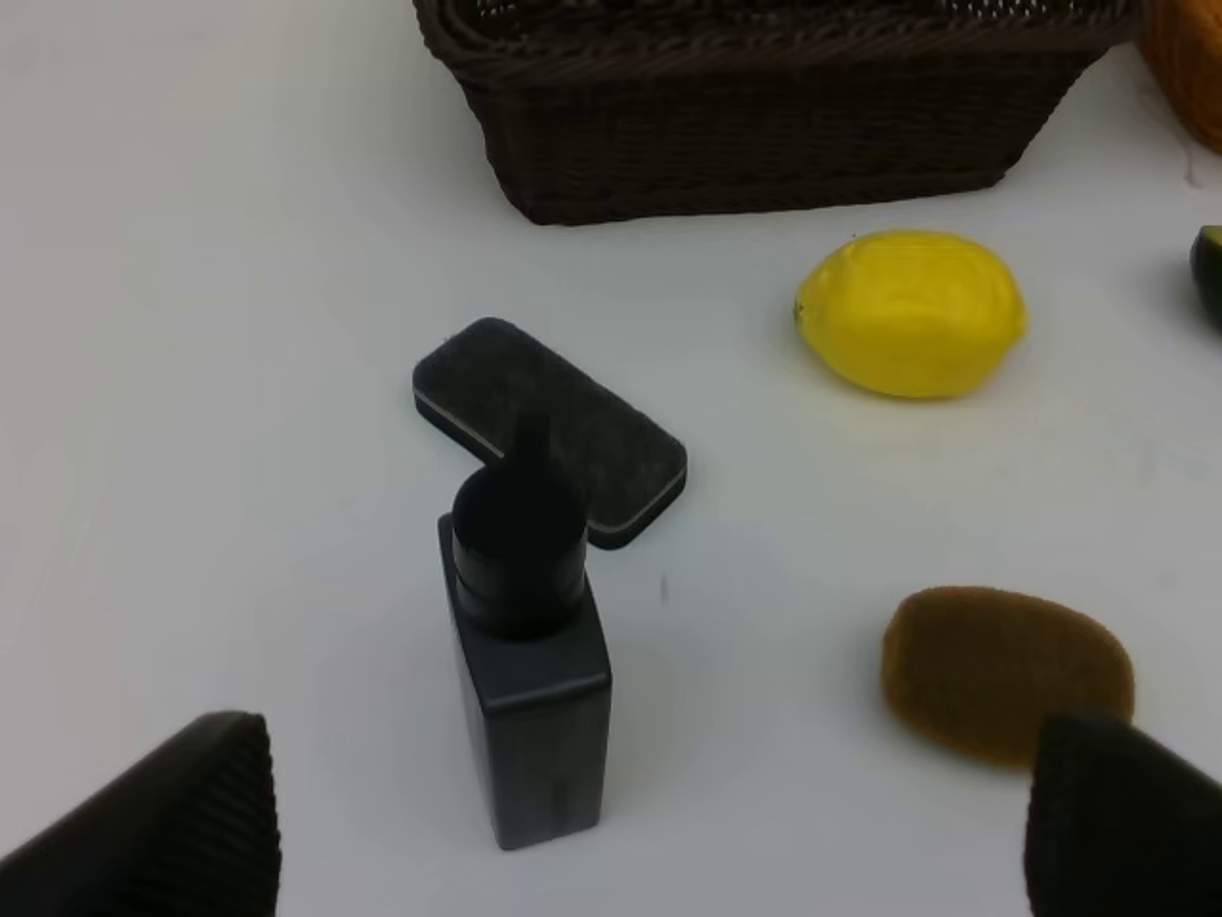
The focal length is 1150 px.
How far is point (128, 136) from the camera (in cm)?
57.1
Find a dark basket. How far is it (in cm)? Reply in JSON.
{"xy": [621, 109], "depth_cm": 47.9}
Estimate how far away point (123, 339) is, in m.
0.49
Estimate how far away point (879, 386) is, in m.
0.48
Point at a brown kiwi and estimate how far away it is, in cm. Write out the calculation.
Location: (982, 660)
Edges: (987, 759), (1028, 596)
Apparent span = sqrt((1028 - 987)**2 + (759 - 596)**2) = 168 px
True span ~ 5.6 cm
Depth = focal length * true span / apparent span = 1150 * 5.6 / 168 = 38.3 cm
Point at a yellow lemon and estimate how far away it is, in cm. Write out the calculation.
Location: (913, 314)
Edges: (795, 314), (1024, 314)
Apparent span = 1024 - 795 = 229 px
True span ~ 8.9 cm
Depth = focal length * true span / apparent span = 1150 * 8.9 / 229 = 44.7 cm
